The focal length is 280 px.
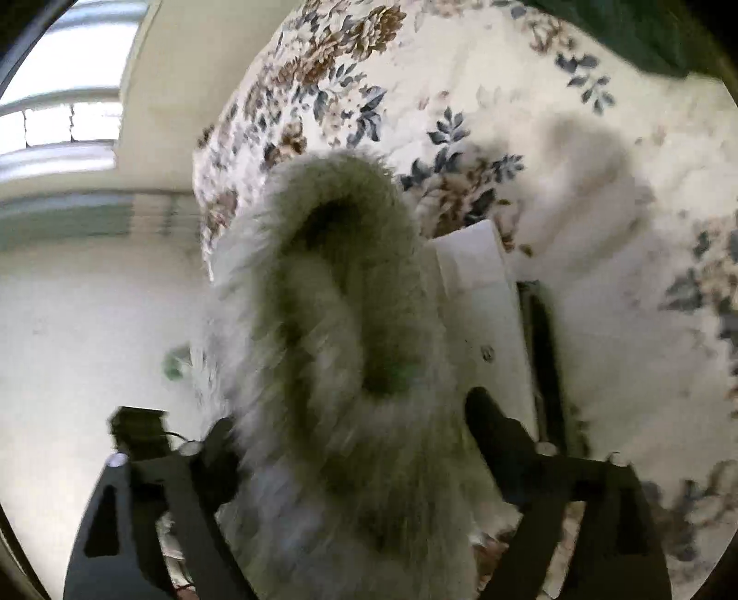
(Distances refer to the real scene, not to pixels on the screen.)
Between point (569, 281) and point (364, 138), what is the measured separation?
0.754 feet

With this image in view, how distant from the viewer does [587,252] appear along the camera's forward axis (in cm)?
12.4

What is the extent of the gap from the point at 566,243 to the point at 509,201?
4.7 cm

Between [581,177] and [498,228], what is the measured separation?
68mm

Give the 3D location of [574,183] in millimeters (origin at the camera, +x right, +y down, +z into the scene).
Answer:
(124, -79, 122)

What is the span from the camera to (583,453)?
0.406ft

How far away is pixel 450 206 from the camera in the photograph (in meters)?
0.189

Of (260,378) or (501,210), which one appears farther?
(501,210)

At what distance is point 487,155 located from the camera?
162 mm

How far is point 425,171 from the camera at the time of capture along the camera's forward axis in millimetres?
202

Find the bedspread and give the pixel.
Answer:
(531, 93)

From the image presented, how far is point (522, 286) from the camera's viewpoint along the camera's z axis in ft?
0.502

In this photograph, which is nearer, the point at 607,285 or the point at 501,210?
the point at 607,285

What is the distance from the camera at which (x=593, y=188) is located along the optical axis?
114 millimetres

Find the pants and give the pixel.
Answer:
[341, 295]

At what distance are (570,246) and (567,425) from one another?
11.1cm

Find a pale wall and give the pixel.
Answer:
(83, 323)

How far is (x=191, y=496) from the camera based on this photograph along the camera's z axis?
1.93 inches

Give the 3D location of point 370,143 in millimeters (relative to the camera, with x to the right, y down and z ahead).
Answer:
(2, -167, 241)

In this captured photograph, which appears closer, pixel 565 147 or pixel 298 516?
pixel 298 516

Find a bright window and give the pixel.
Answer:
(61, 101)
